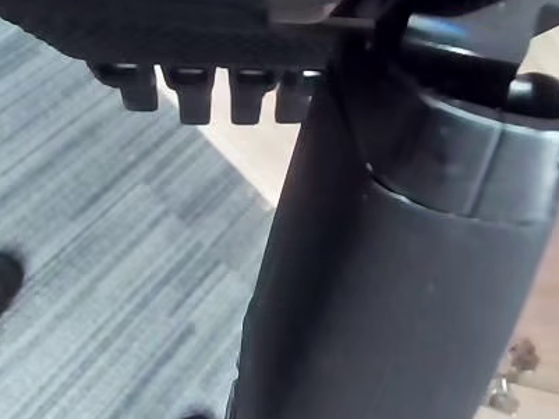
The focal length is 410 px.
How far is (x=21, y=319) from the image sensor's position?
0.50 meters

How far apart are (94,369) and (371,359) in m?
0.56

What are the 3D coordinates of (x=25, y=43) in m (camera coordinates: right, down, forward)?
(-0.346, -0.226, 0.538)

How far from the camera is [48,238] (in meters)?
0.52

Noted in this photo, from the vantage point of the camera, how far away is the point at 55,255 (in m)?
0.52

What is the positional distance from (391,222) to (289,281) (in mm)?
18

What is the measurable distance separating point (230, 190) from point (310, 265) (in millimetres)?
583

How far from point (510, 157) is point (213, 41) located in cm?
4.8

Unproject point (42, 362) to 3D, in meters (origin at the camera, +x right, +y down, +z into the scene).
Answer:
(-0.287, 0.184, 0.502)

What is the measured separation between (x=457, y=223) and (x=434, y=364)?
0.055 ft

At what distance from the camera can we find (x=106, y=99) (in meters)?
0.57

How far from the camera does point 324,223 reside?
4.9cm

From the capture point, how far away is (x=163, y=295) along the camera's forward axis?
1.861 ft

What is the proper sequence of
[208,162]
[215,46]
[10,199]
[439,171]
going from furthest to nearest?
[208,162]
[10,199]
[215,46]
[439,171]

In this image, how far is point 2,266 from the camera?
485mm

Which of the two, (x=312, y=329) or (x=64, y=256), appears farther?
(x=64, y=256)

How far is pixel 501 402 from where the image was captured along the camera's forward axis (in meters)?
0.56

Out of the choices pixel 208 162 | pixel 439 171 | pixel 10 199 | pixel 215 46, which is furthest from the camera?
pixel 208 162

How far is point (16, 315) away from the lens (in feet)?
1.63

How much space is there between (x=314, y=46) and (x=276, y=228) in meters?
0.03

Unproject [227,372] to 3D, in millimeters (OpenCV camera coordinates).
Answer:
(-73, 224, 588)

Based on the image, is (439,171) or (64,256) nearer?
(439,171)

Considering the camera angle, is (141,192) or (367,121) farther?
(141,192)
